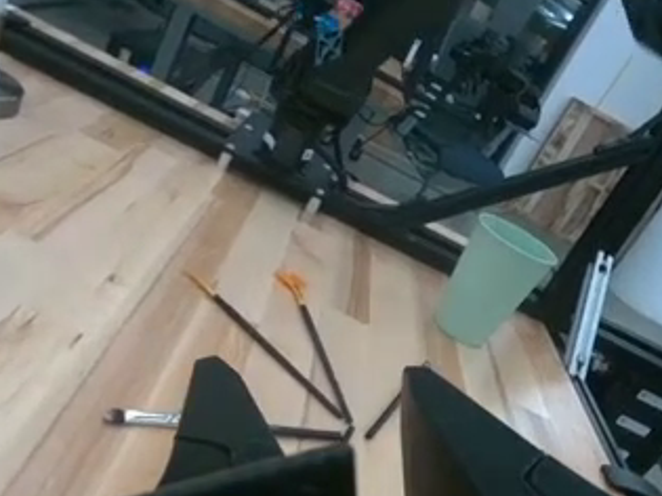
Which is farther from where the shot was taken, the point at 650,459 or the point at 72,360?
the point at 650,459

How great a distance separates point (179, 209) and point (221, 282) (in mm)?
110

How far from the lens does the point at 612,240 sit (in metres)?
0.766

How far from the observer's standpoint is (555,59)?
3.666 m

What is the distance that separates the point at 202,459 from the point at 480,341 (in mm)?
594

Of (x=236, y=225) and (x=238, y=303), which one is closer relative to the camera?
(x=238, y=303)

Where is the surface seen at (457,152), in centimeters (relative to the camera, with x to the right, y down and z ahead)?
(58.4, -43.9, 315.4)

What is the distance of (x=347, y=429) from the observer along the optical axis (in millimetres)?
429

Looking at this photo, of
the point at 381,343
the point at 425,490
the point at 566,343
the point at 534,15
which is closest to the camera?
the point at 425,490

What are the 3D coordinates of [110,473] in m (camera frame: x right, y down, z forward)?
(-0.102, 0.105, 0.314)

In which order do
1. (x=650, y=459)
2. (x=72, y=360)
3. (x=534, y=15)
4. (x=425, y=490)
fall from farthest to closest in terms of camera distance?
(x=534, y=15), (x=650, y=459), (x=72, y=360), (x=425, y=490)

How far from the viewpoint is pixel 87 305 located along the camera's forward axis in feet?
1.366

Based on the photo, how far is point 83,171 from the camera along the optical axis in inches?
22.46

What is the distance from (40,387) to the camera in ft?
1.118

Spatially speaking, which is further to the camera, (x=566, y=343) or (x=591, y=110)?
(x=591, y=110)

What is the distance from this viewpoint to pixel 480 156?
316.4 cm

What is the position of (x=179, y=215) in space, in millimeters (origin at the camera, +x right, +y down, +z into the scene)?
(-128, -27, 585)

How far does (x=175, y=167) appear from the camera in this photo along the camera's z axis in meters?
0.675

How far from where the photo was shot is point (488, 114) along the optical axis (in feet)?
6.721

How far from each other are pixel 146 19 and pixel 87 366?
366.3cm

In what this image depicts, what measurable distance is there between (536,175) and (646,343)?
29.7 cm

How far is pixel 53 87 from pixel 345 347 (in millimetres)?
422

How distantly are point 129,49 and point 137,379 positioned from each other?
2.385 metres
